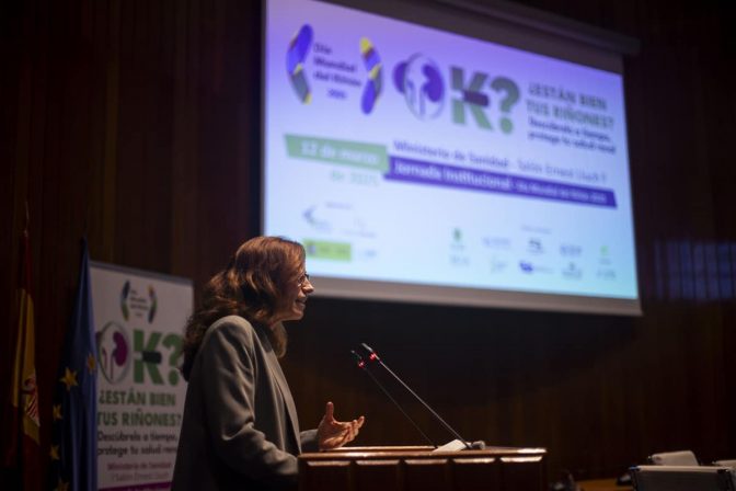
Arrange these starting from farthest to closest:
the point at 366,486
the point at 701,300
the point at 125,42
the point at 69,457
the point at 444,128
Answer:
1. the point at 701,300
2. the point at 444,128
3. the point at 125,42
4. the point at 69,457
5. the point at 366,486

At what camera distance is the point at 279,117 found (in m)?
5.13

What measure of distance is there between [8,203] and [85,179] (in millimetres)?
426

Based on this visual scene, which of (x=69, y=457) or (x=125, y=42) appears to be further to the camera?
(x=125, y=42)

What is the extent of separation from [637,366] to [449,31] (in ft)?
8.13

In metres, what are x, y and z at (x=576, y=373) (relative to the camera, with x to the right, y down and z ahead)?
(1.29, 0.79, 6.21)

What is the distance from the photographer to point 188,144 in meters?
4.98

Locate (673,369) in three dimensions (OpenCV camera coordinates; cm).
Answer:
(202, 82, 664)

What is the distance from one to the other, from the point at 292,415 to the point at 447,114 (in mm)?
3582

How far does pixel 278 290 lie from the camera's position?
253 cm

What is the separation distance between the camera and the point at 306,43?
208 inches

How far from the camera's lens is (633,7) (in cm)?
693

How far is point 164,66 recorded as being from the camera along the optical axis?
4.94 m

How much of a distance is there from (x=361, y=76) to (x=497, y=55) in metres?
1.04

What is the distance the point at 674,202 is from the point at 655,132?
1.63 ft

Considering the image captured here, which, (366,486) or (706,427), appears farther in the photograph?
(706,427)

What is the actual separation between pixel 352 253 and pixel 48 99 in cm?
168

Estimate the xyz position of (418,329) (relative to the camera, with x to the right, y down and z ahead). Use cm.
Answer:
(29, 47, 561)

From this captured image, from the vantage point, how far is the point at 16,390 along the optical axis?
13.0ft

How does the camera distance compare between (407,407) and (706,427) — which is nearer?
(407,407)

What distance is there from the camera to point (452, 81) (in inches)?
230

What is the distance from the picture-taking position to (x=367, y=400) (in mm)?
5348

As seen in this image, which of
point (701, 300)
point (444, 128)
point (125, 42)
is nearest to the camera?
point (125, 42)
